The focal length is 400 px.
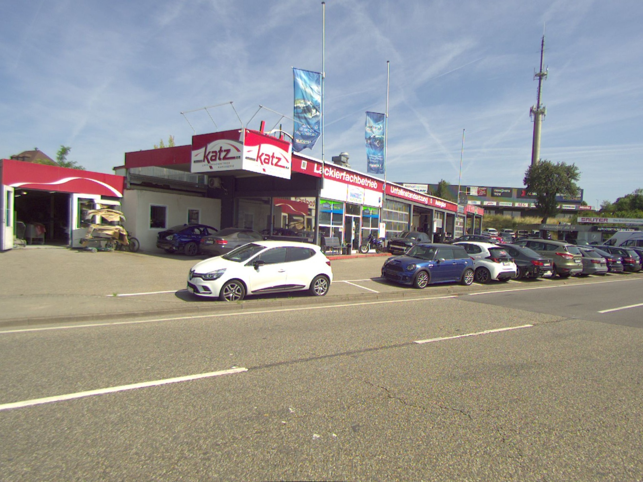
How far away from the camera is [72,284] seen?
10317 mm

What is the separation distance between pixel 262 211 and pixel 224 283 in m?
17.3

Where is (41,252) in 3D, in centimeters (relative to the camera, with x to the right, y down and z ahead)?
(-1095, 42, 1510)

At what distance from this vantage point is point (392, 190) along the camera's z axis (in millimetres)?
27777

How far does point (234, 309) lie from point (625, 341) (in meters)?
7.15

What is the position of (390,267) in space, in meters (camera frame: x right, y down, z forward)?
(2.39, 0.90, 13.94)

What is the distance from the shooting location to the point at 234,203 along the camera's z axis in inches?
913

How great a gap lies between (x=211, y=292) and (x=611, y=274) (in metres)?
20.0

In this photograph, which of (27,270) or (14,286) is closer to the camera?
(14,286)

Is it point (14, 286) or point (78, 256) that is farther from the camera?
point (78, 256)

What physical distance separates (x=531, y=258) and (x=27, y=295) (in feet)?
57.0

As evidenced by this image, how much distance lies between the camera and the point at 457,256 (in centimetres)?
1481

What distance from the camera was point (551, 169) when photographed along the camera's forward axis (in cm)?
7649

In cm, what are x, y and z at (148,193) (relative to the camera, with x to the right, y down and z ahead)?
(-855, -228, 1930)

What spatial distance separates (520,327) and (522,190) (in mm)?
82584

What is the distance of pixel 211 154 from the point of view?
15808 mm

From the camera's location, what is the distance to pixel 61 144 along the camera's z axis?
93.3 feet

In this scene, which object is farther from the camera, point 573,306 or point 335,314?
point 573,306

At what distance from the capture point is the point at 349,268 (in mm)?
16562

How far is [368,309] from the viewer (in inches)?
358

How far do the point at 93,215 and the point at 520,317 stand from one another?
17758 millimetres

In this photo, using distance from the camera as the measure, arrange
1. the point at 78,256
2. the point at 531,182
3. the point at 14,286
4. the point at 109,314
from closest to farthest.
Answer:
the point at 109,314 < the point at 14,286 < the point at 78,256 < the point at 531,182

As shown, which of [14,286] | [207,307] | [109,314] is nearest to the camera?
[109,314]
